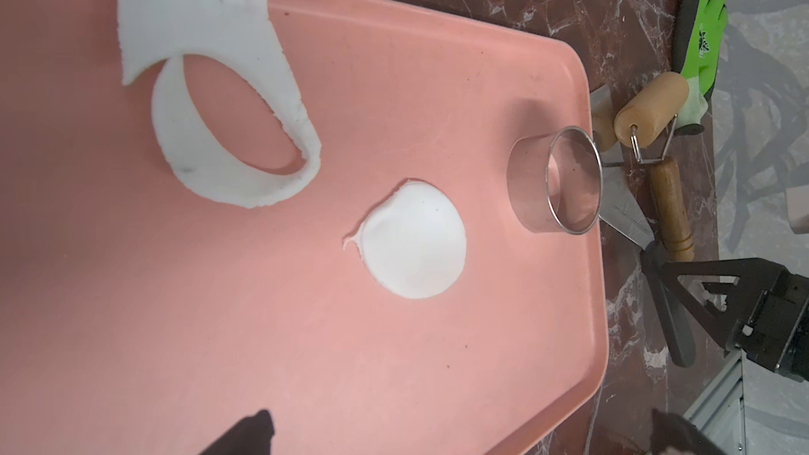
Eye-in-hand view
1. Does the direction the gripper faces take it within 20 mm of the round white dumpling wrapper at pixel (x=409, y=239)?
No
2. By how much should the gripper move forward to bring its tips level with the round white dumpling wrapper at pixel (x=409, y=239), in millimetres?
124
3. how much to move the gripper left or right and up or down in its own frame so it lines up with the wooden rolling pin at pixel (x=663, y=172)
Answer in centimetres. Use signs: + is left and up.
[-21.1, -5.4]
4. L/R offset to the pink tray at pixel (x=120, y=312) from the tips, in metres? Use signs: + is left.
0.122
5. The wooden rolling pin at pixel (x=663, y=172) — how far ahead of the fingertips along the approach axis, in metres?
0.310
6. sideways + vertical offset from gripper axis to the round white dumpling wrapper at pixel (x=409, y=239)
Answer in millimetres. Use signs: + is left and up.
[27, -21]
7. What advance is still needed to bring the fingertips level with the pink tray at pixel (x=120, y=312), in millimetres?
48
